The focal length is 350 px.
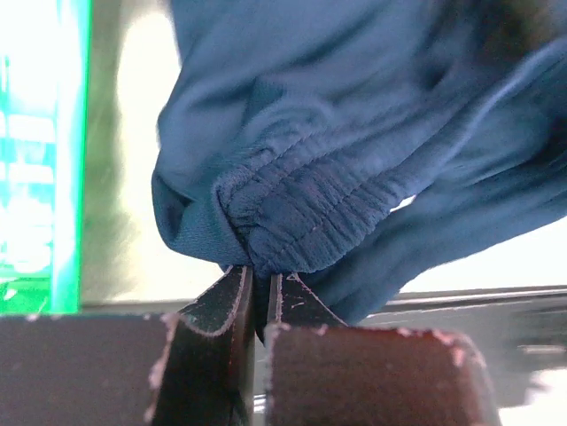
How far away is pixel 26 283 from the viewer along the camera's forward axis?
0.627 feet

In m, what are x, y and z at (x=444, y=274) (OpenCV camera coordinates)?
(0.139, 0.051, 0.296)

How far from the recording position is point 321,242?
0.451 feet

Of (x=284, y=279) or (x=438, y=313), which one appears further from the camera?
(x=438, y=313)

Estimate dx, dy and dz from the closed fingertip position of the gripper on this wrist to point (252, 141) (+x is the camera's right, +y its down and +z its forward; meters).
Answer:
(-0.009, -0.053, 0.017)

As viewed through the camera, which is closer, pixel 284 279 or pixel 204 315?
pixel 204 315

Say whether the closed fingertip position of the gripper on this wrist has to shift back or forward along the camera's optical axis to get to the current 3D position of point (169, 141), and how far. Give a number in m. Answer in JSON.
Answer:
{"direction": "forward", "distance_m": 0.027}

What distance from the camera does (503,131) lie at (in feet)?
0.690

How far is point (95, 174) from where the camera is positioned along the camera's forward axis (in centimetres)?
19.7

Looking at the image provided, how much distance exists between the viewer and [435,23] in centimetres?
19.9

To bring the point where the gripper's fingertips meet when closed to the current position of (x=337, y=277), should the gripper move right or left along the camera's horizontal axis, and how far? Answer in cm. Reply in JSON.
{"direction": "right", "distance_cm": 3.7}

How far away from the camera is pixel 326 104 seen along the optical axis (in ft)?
0.584

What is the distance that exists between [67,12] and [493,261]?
34.9 centimetres

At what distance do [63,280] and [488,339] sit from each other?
354 mm

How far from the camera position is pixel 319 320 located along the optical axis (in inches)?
2.99

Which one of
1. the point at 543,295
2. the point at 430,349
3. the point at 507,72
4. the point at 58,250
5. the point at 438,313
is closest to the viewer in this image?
the point at 430,349

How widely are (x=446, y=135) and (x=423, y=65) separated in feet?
0.154

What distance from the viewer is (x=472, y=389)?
3.1 cm

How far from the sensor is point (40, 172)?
0.187 metres

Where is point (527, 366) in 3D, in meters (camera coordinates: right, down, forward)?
(0.253, 0.155, 0.353)

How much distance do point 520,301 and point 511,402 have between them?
0.113 meters

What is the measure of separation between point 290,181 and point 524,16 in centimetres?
16.9

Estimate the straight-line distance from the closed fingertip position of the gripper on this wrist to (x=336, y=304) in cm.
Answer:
7.0

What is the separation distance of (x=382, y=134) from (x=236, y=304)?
128mm

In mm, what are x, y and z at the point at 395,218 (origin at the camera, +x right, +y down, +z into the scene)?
(69, 2, 212)

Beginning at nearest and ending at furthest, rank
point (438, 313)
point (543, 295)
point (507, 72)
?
point (507, 72)
point (438, 313)
point (543, 295)

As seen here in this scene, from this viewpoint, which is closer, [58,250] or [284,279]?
[284,279]
